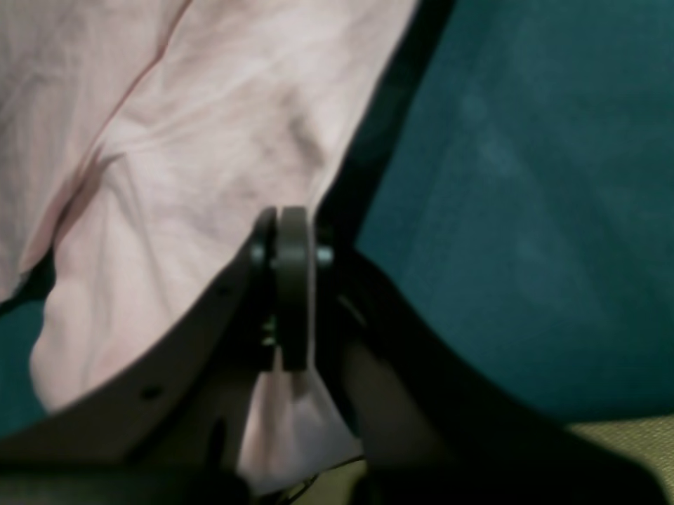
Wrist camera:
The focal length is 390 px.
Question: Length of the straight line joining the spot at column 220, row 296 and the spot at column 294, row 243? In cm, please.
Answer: 2.2 cm

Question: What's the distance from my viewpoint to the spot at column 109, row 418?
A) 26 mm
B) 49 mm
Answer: B

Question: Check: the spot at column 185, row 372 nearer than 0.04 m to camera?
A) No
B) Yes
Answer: A

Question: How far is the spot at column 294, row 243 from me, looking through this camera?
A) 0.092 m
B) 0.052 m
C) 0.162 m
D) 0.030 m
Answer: A

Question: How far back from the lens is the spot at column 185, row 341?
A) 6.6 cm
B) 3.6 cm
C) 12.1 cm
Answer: A

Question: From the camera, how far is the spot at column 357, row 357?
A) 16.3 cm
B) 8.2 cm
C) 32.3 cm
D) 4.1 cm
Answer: B

